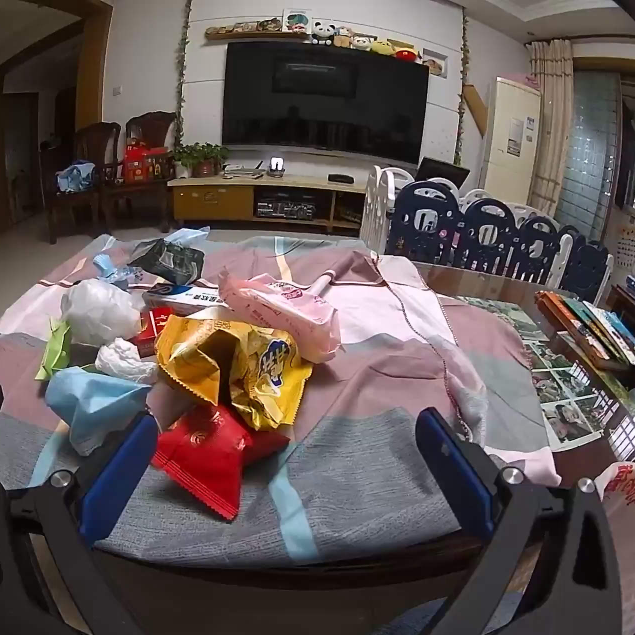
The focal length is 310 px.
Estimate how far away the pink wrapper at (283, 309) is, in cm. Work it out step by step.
Actual span ≈ 12.7 cm
Endpoints: (222, 271), (339, 344)
Span in the image = √((339 - 222)² + (344 - 271)²) = 138 px
Distance = focal length × actual span / span in the image = 310 × 12.7 / 138 = 28.5 cm
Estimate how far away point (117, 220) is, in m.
2.359
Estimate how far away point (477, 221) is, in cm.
127.2
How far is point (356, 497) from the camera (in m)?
0.176
